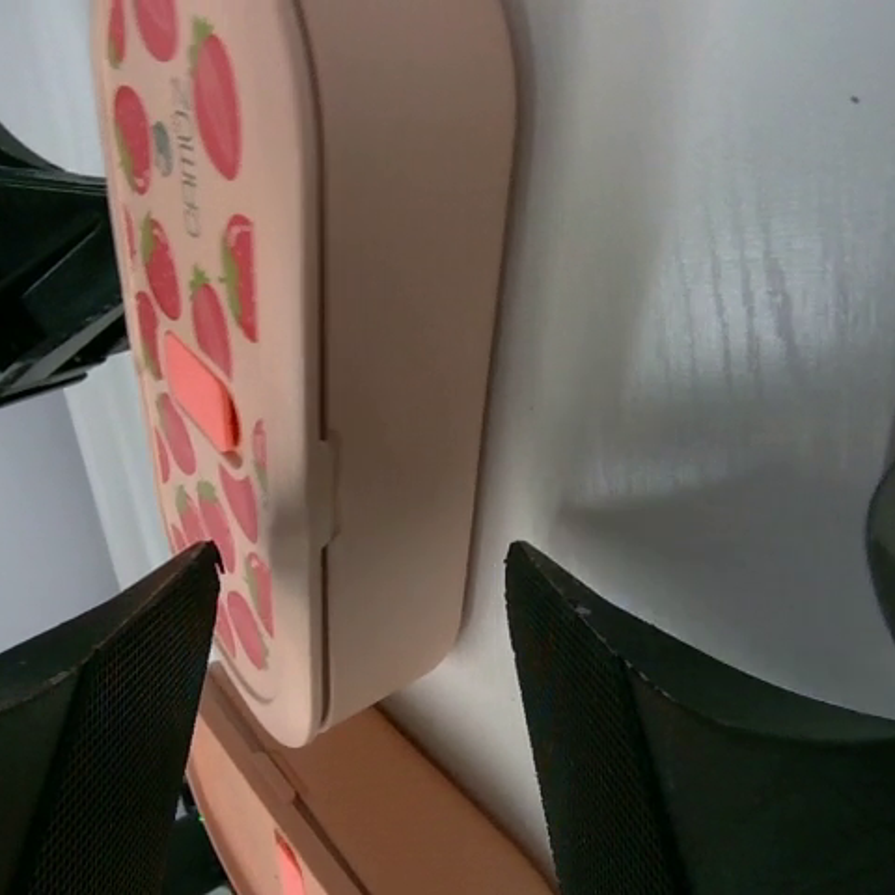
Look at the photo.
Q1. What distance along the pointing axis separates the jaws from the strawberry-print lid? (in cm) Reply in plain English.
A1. Looks like 4.6 cm.

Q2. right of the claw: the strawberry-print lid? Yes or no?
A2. no

